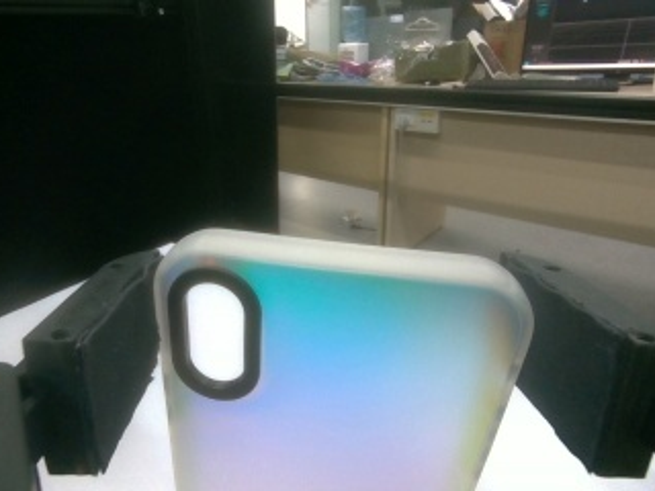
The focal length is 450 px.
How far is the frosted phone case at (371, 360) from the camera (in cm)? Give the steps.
Actual span ~ 6.6 cm
Edge pixels: (162, 360), (520, 360)
Span in the image = 520 - 162 = 358 px
Distance from the camera = focal length * actual span / span in the image = 450 * 6.6 / 358 = 8.3 cm
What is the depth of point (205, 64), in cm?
142.4
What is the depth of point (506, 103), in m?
1.02
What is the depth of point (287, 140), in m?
2.02
